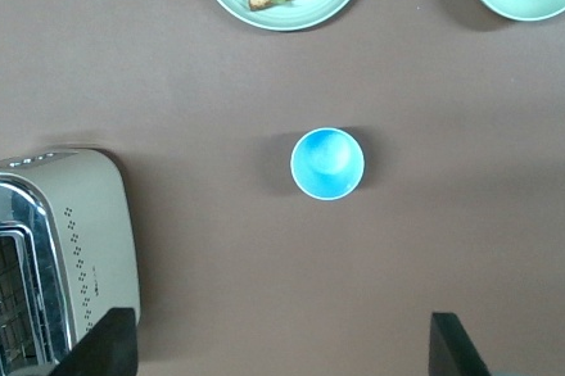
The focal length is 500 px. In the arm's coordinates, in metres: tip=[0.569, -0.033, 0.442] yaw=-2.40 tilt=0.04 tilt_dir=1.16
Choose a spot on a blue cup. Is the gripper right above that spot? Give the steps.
Blue cup: pixel (328, 157)
Spot straight below the gripper: (322, 164)
Offset right in the picture ≈ 0.007 m
Offset up in the picture ≈ 0.009 m
Picture right, in the arm's axes = (cos(yaw), sin(yaw)) = (cos(-2.40), sin(-2.40)) = (-0.737, -0.675)
Picture up, in the arm's axes = (-sin(yaw), cos(yaw)) = (0.675, -0.737)
Move = offset right * picture right + offset up * picture up = 0.007 * (-0.737, -0.675) + 0.009 * (0.675, -0.737) = (0.001, -0.011) m
New position = tip + move = (0.569, -0.033) + (0.001, -0.011) = (0.570, -0.044) m
Distance to move = sqrt(0.001^2 + (-0.011)^2) = 0.011 m
Lined up (within 0.02 m)? 0.011 < 0.02, so yes
